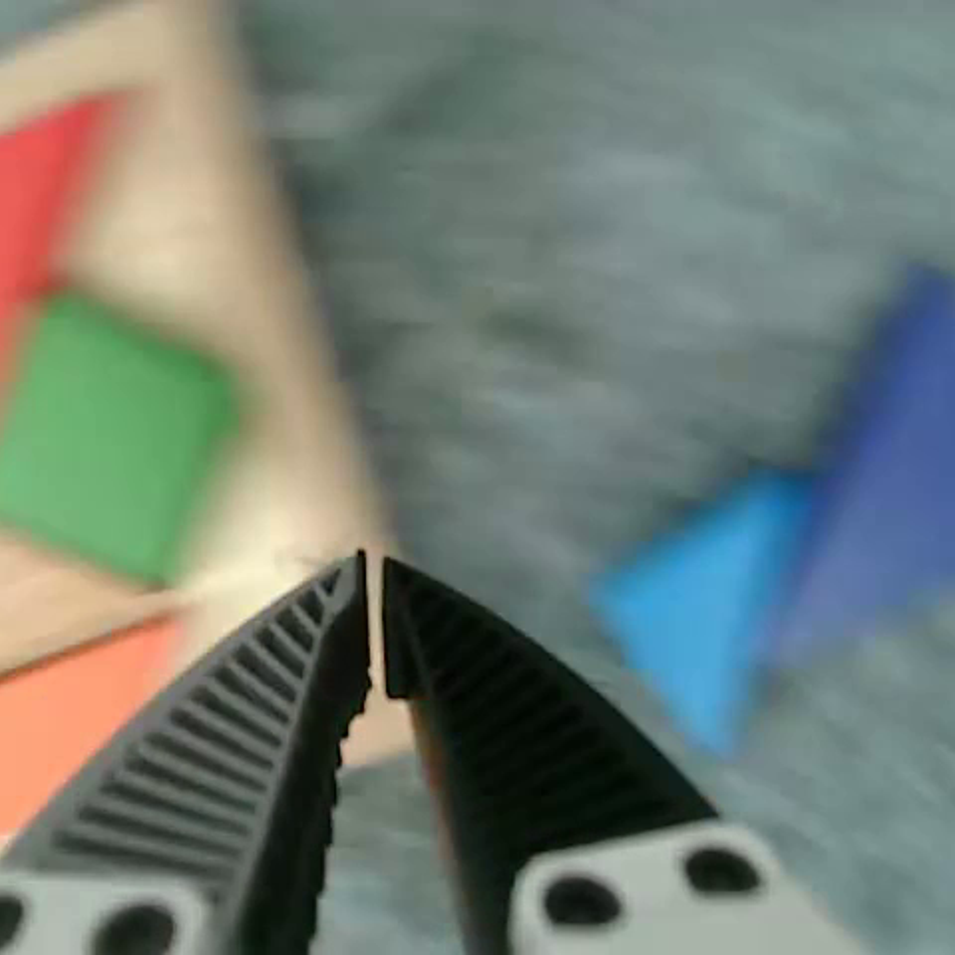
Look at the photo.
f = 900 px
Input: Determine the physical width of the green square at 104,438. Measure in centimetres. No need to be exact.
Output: 3 centimetres
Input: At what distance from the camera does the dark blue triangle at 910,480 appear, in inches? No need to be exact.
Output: 5 inches
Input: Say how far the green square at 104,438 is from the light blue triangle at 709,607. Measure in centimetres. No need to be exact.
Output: 10 centimetres
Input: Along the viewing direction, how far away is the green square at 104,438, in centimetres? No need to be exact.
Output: 14 centimetres
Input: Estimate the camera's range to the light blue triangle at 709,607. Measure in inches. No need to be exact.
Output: 5 inches
